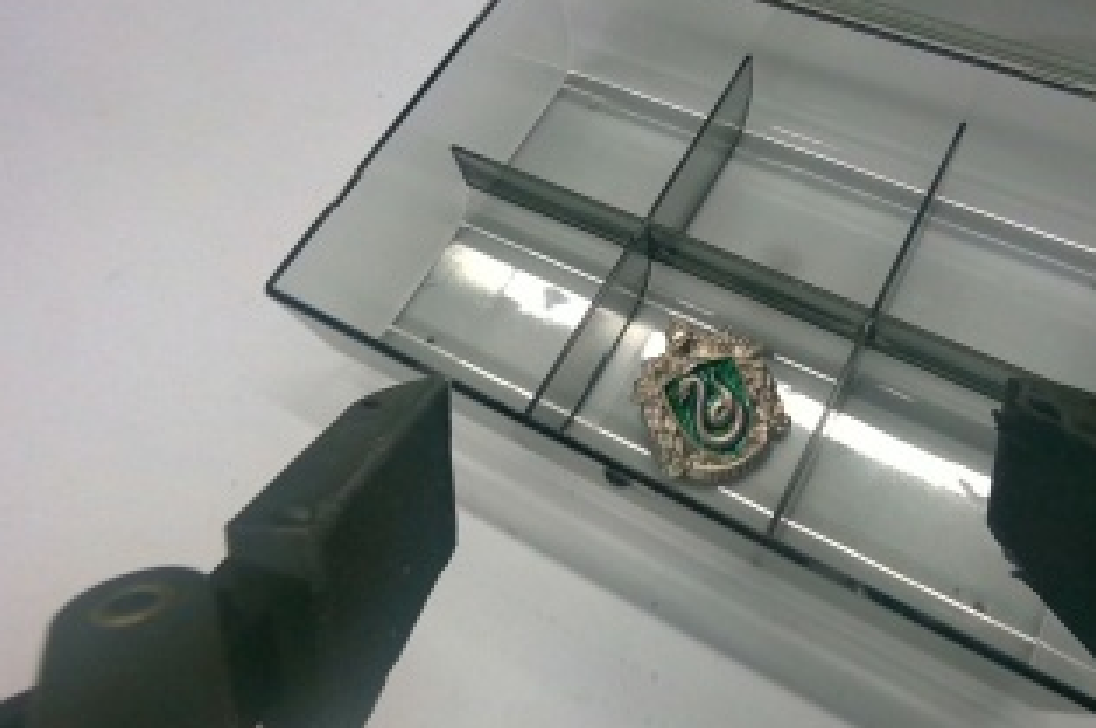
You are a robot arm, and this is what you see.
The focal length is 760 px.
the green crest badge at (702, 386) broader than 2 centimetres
Yes.
